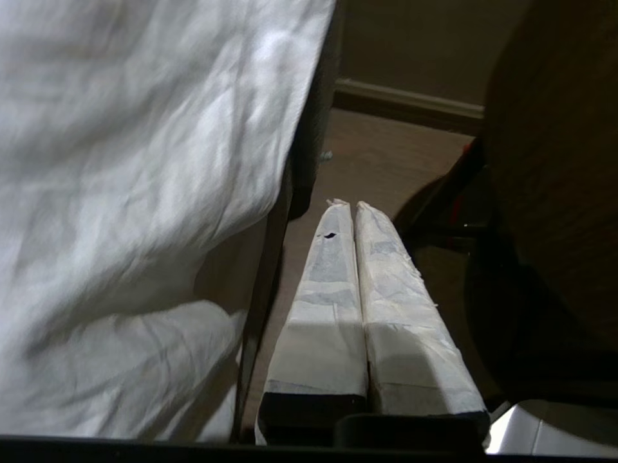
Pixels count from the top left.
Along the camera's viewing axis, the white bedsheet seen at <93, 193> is 14.1 cm out.
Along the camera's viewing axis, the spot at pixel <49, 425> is 13.7 cm out.
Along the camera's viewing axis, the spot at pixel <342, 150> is 86.3 cm out.
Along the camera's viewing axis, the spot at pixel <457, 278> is 77.3 cm out.
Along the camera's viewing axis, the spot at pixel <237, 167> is 19.1 cm out.
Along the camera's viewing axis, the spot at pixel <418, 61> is 74.1 cm out.
